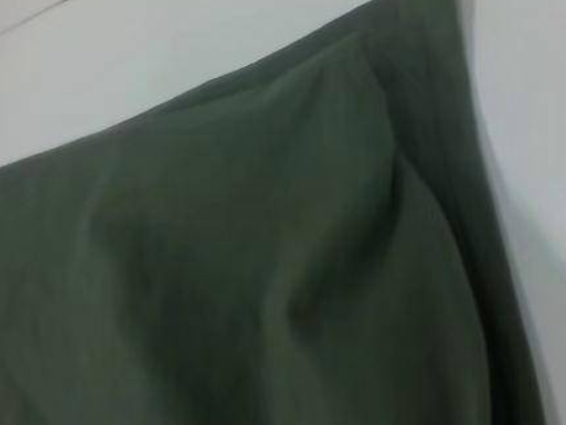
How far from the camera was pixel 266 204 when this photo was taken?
0.930 ft

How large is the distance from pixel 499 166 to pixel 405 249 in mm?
38

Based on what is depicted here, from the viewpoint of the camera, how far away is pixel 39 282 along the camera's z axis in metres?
0.333

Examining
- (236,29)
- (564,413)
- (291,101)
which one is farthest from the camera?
(236,29)

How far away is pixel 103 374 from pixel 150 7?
0.173 m

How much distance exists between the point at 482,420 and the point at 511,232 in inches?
2.22

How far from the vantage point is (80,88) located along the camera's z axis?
1.234 ft

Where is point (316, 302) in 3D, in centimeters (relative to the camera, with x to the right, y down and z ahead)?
(1.1, 2.9, 25.7)

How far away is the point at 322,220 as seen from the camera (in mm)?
267

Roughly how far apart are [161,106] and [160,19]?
51 millimetres

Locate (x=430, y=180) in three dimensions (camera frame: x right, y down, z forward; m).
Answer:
(0.048, -0.010, 0.261)

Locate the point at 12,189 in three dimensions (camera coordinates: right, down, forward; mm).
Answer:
(-125, -10, 369)

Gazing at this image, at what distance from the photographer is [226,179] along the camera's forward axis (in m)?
0.293

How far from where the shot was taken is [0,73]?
1.361 feet

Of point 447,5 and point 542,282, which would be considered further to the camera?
point 447,5

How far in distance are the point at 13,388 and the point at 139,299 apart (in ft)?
0.223

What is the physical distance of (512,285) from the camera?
235 millimetres

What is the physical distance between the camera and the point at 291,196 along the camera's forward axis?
0.917ft

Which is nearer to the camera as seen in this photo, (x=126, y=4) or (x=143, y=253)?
(x=143, y=253)

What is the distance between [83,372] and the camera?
0.300m

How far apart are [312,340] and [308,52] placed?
11.5 cm

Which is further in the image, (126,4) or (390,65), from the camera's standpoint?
(126,4)

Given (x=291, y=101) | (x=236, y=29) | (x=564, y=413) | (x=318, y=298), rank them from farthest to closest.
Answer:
(x=236, y=29) → (x=291, y=101) → (x=318, y=298) → (x=564, y=413)
